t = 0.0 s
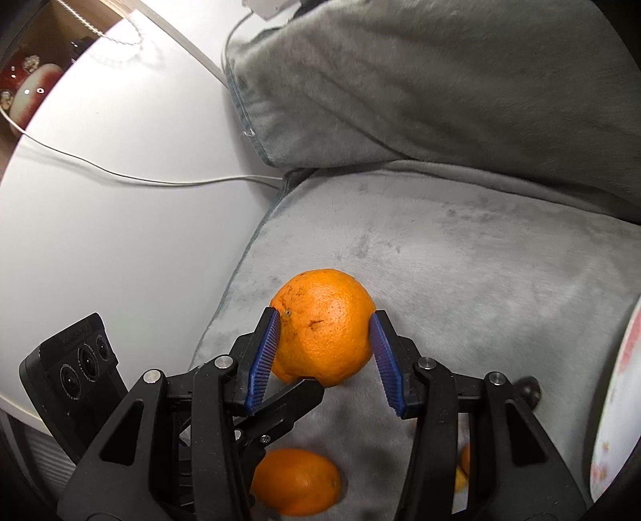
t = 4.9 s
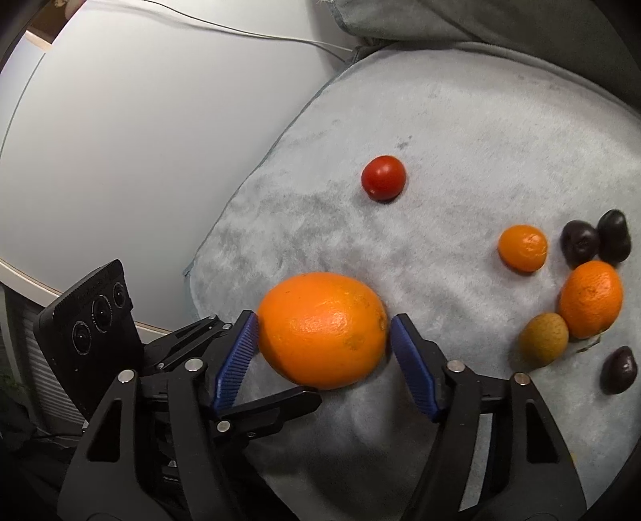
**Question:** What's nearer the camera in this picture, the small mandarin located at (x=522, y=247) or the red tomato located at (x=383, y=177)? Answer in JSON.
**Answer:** {"result": "small mandarin"}

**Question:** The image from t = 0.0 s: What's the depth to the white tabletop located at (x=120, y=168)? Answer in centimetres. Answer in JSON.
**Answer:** {"result_cm": 20.8}

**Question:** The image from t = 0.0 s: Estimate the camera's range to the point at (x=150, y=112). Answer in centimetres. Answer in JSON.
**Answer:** {"result_cm": 21.3}

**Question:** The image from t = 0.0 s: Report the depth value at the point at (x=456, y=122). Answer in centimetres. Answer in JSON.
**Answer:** {"result_cm": 16.0}

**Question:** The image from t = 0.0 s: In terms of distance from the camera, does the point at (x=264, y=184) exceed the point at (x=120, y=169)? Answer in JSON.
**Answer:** {"result": true}

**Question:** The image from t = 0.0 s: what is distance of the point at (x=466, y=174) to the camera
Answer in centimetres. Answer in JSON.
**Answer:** {"result_cm": 20.7}

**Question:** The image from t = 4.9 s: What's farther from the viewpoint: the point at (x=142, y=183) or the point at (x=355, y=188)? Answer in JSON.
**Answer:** {"result": "point at (x=142, y=183)"}

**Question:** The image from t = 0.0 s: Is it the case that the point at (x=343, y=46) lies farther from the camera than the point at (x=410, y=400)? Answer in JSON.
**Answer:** {"result": true}

